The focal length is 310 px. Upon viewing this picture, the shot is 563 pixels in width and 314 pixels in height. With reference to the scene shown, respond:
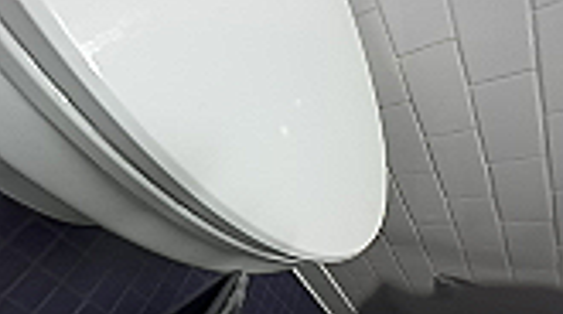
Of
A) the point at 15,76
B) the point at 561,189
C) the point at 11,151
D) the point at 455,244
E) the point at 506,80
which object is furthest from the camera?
the point at 455,244

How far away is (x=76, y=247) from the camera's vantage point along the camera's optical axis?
0.523 metres

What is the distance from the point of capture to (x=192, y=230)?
182 mm

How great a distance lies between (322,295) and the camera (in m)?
1.058

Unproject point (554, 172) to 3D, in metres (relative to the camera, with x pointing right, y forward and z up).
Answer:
(0.442, 0.494, -0.025)

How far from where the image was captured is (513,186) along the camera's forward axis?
537mm

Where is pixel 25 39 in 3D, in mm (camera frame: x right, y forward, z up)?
(-99, 118, 46)

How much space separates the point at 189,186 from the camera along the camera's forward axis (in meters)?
0.155

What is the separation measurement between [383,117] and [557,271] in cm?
50.0

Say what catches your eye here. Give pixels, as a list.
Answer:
- lid (254, 124)

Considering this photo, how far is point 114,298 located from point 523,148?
0.755m

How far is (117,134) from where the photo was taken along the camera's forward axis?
0.445 ft

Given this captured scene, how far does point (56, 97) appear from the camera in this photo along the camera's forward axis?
0.128 m

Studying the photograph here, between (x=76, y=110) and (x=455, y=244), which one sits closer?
(x=76, y=110)

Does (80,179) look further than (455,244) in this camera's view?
No

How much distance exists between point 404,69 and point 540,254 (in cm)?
48.8

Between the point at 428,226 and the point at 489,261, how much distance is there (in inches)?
6.17

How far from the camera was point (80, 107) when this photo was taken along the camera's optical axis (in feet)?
0.426
